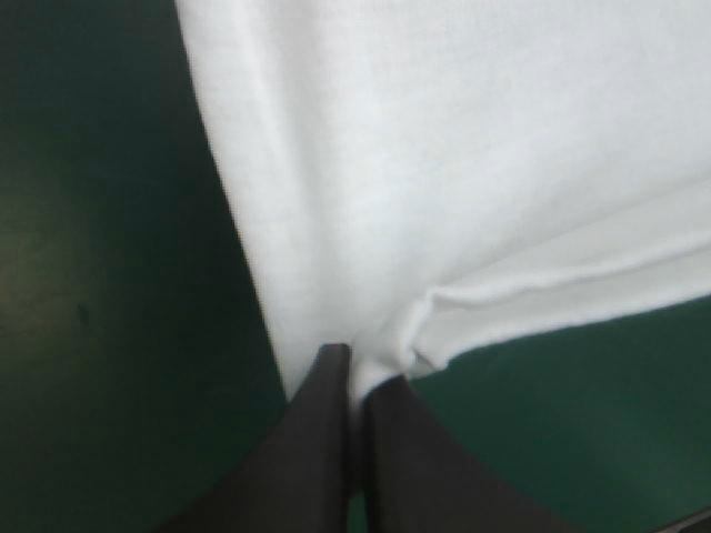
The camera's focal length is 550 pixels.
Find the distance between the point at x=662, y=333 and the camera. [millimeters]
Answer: Approximately 210 mm.
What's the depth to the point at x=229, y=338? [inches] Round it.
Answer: Approximately 7 in.
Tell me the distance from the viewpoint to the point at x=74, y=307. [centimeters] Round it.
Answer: Approximately 17 cm.
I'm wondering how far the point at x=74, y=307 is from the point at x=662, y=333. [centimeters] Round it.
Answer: Approximately 21 cm.
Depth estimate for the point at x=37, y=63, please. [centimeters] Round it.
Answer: Approximately 15 cm.
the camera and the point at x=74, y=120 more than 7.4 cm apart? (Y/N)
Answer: Y.
